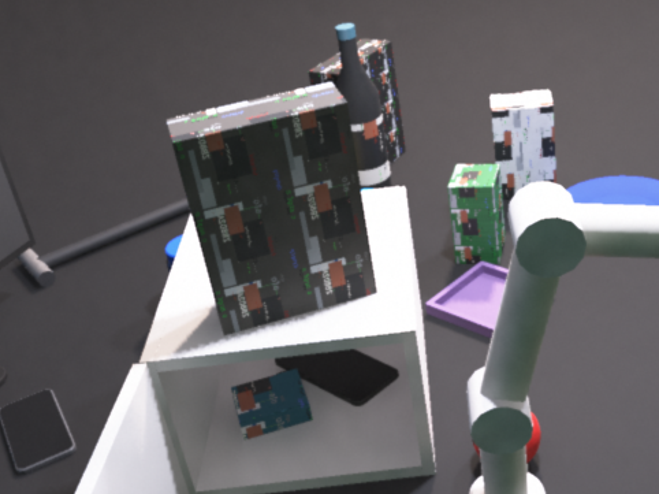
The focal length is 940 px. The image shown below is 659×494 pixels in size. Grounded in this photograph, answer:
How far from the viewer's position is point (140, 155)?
1949mm

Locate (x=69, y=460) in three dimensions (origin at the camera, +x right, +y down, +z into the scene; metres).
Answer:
(-0.310, 0.255, 1.146)

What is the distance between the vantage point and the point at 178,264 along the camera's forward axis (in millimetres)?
1115

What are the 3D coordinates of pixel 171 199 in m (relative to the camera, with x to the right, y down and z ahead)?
(-0.288, -0.087, 1.742)

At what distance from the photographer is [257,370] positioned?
3.986 feet

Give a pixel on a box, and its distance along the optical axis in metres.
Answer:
(276,205), 0.917 metres

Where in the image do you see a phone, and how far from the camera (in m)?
[36, 431], 1.192 m

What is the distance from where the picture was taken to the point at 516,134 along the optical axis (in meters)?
1.474

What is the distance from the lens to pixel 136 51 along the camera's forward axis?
2.605 metres

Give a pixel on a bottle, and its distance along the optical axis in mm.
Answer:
(362, 112), 1510 mm

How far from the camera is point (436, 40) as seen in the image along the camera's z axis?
7.567 feet

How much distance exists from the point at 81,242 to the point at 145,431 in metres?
0.722

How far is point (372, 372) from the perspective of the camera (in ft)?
3.790

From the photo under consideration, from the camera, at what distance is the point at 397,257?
1048mm

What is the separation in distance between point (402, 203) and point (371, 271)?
205mm

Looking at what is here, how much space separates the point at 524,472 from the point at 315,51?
165.4 cm
